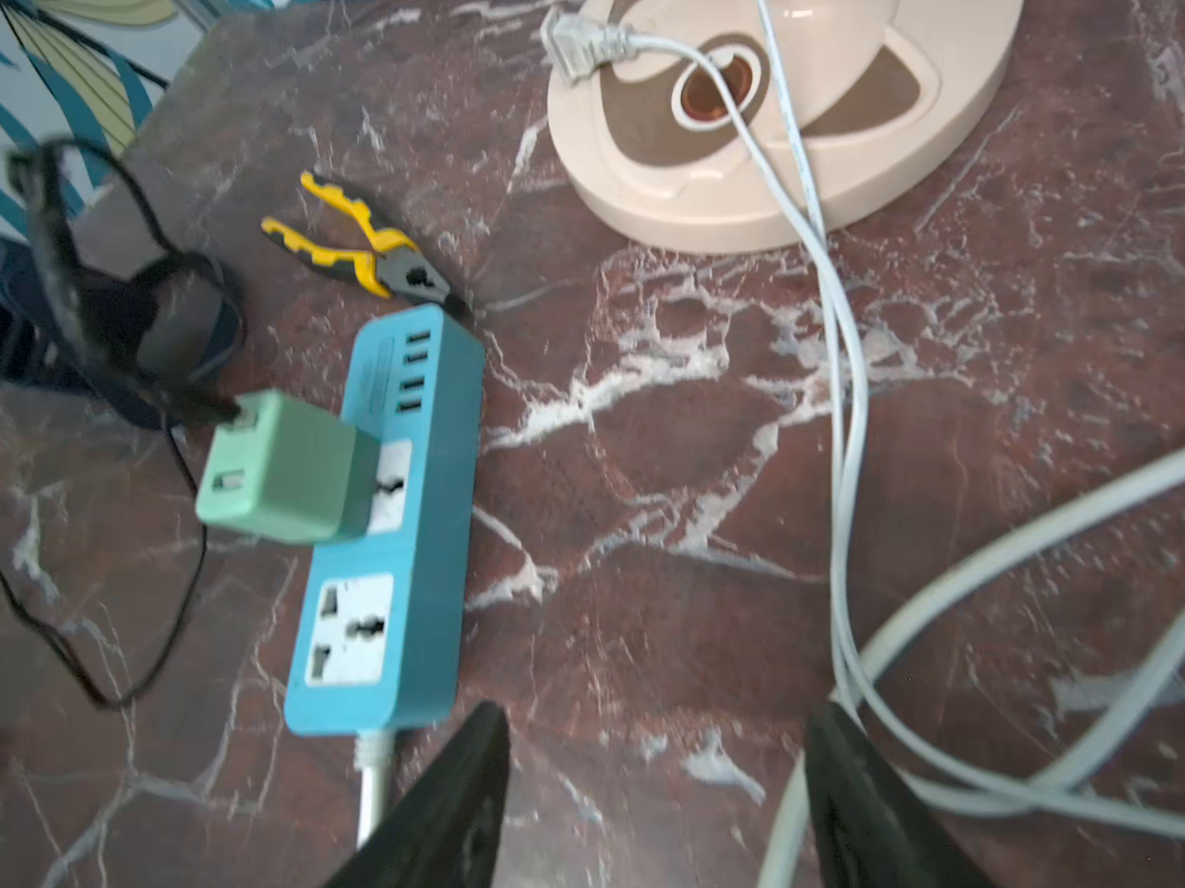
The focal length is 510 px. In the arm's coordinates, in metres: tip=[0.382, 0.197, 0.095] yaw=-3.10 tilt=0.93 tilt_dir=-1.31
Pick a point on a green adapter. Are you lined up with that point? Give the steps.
Green adapter: pixel (287, 487)
Spot straight below the gripper: (727, 711)
Gap right in the picture ≈ -0.131 m
Gap up in the picture ≈ 0.061 m
Picture right, in the arm's axes = (cos(yaw), sin(yaw)) = (cos(-3.10), sin(-3.10)) = (-0.999, -0.042)
Picture up, in the arm's axes = (-sin(yaw), cos(yaw)) = (0.042, -0.999)
Move = gap right * picture right + gap up * picture up = -0.131 * (-0.999, -0.042) + 0.061 * (0.042, -0.999) = (0.133, -0.055) m
Target = tip + move = (0.382, 0.197) + (0.133, -0.055) = (0.515, 0.142) m
Length of the move = sqrt(0.133^2 + (-0.055)^2) = 0.144 m
Lined up (within 0.02 m)? 0.144 >= 0.02, so no
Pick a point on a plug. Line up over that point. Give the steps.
Plug: pixel (584, 44)
Spot straight below the gripper: (727, 711)
Gap right in the picture ≈ -0.047 m
Gap up in the picture ≈ 0.270 m
Picture right, in the arm's axes = (cos(yaw), sin(yaw)) = (cos(-3.10), sin(-3.10)) = (-0.999, -0.042)
Picture up, in the arm's axes = (-sin(yaw), cos(yaw)) = (0.042, -0.999)
Move = gap right * picture right + gap up * picture up = -0.047 * (-0.999, -0.042) + 0.270 * (0.042, -0.999) = (0.058, -0.268) m
Target = tip + move = (0.382, 0.197) + (0.058, -0.268) = (0.440, -0.071) m
Length of the move = sqrt(0.058^2 + (-0.268)^2) = 0.274 m
Lined up to begin with (within 0.02 m)? 0.274 >= 0.02, so no
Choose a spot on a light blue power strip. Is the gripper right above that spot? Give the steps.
Light blue power strip: pixel (377, 647)
Spot straight below the gripper: (727, 711)
Gap right in the picture ≈ -0.117 m
Gap up in the picture ≈ 0.018 m
Picture right, in the arm's axes = (cos(yaw), sin(yaw)) = (cos(-3.10), sin(-3.10)) = (-0.999, -0.042)
Picture up, in the arm's axes = (-sin(yaw), cos(yaw)) = (0.042, -0.999)
Move = gap right * picture right + gap up * picture up = -0.117 * (-0.999, -0.042) + 0.018 * (0.042, -0.999) = (0.118, -0.013) m
Target = tip + move = (0.382, 0.197) + (0.118, -0.013) = (0.500, 0.184) m
Length of the move = sqrt(0.118^2 + (-0.013)^2) = 0.119 m
Lined up (within 0.02 m)? 0.119 >= 0.02, so no
